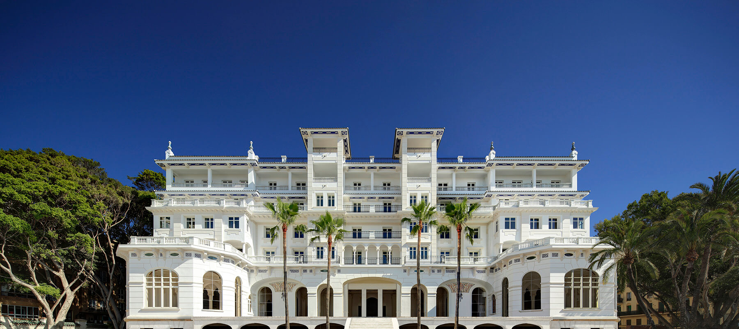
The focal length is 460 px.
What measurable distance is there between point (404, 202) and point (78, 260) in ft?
115

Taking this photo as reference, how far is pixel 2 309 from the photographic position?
4931cm

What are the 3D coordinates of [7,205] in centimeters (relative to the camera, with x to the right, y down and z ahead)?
(-3203, 365, 4097)

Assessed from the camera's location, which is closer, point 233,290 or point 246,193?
point 233,290

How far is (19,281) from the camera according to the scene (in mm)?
42875

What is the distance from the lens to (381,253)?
2135 inches

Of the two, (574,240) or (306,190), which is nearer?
(574,240)

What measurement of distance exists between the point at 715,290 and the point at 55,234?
60881mm

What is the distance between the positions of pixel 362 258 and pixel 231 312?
54.3ft

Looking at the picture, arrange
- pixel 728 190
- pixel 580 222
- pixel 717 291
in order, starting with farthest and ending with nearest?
1. pixel 580 222
2. pixel 717 291
3. pixel 728 190

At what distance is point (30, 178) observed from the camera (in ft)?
137

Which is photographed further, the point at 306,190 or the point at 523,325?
the point at 306,190

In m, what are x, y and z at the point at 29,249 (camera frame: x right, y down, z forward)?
(-31.23, 7.76, 42.59)

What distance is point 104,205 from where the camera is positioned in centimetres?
4819

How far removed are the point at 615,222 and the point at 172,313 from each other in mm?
45458

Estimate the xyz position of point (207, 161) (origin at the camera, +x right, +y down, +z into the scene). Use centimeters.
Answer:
(-1915, -41, 5494)

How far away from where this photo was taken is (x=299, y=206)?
54875mm

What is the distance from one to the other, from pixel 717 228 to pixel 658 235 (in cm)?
611

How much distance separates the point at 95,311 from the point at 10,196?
2544 cm

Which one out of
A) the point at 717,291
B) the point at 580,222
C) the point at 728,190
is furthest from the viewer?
the point at 580,222

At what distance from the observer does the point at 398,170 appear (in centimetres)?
5659

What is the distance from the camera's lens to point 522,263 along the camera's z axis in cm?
4188

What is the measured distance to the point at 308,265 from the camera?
4888 centimetres
